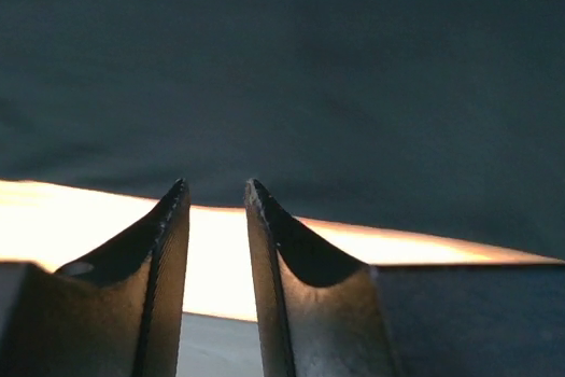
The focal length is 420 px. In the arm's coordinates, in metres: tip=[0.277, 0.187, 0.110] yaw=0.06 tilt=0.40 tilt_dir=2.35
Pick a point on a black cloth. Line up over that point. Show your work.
Black cloth: pixel (351, 42)
Where the gripper would land: (264, 85)
Offset right in the picture ≈ 0.041 m
Offset up in the picture ≈ 0.028 m
Picture right, in the arm's axes = (cos(yaw), sin(yaw)) = (cos(0.06), sin(0.06)) = (0.998, 0.060)
Picture up, in the arm's axes = (-sin(yaw), cos(yaw)) = (-0.060, 0.998)
Move = offset right · picture right + offset up · picture up = 0.041 · (0.998, 0.060) + 0.028 · (-0.060, 0.998) = (0.039, 0.030) m
New position = tip + move = (0.277, 0.187) + (0.039, 0.030) = (0.316, 0.217) m
Length of the move = √(0.039² + 0.030²) = 0.049 m
Already lined up (within 0.02 m)? 0.049 ≥ 0.02, so no
